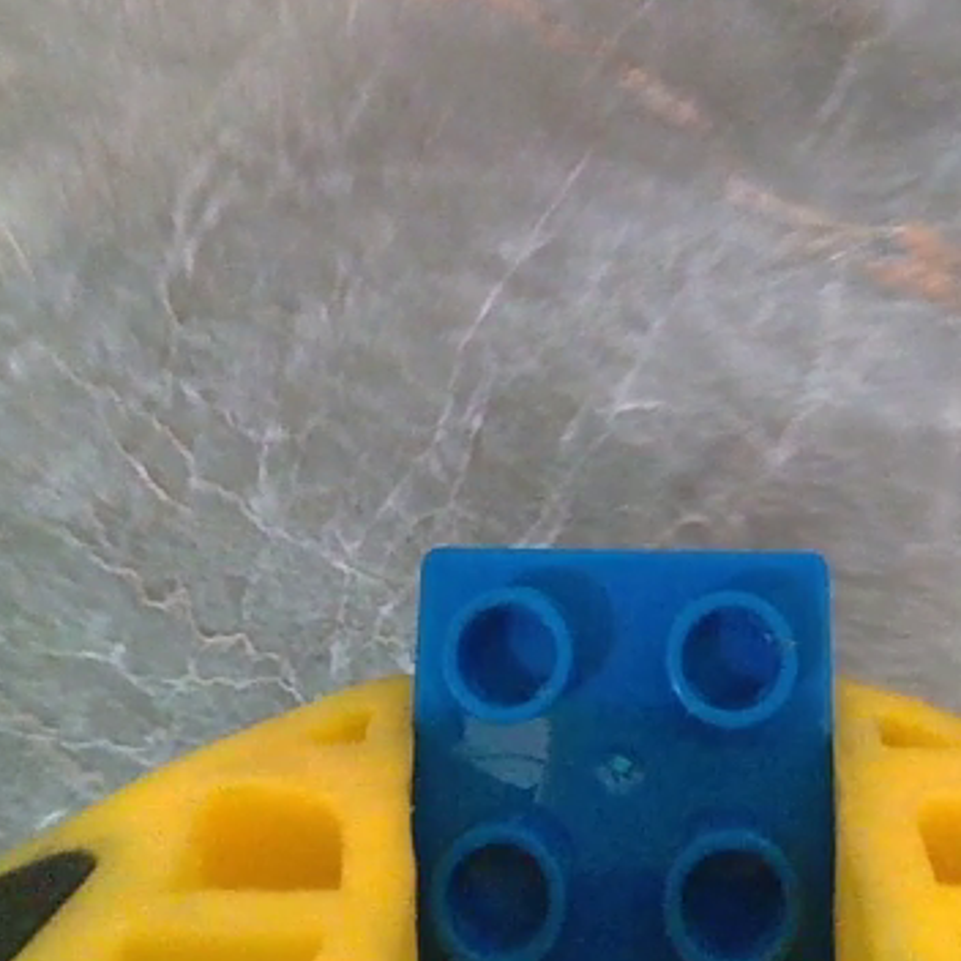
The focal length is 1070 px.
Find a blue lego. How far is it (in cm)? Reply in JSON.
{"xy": [623, 708], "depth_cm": 7.9}
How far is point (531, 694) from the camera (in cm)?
8.0
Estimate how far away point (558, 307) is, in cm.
14.4
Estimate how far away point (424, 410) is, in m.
0.141
